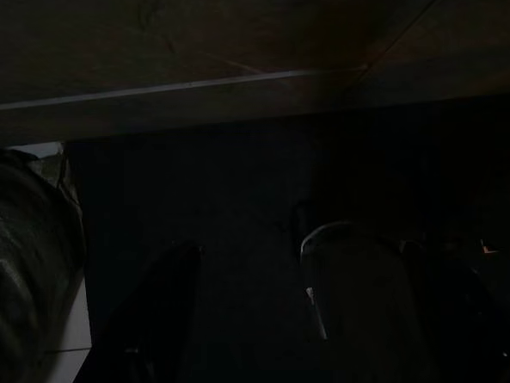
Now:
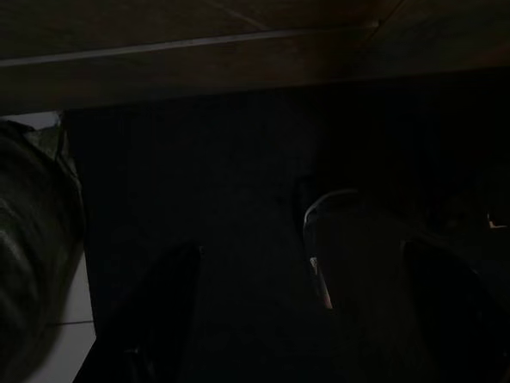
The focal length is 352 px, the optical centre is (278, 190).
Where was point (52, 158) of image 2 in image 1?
[54, 186]
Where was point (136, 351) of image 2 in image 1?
on the gripper
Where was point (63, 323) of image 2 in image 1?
[61, 350]
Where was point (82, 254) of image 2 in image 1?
[82, 281]
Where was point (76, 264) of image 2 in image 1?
[75, 292]
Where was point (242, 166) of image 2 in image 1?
[241, 192]
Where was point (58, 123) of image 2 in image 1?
[60, 151]
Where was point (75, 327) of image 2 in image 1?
[73, 354]
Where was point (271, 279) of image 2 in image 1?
[270, 303]
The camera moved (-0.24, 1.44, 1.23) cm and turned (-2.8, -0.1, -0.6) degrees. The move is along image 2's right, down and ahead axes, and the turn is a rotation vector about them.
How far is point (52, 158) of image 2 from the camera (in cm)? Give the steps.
Match in image 1: (54, 186)
Lens distortion: small
With the camera's turn undone = (54, 186) rotated by (2.8, 0.1, 0.6) degrees = (55, 166)
Parallax in y = 166 − 158 = 8 px, too small to triangulate
Depth by eye ≈ 67.1 cm
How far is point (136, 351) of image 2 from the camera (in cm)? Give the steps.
Match in image 1: it moves with the camera, so can't triangulate
Depth by eye ≈ 6.5 cm
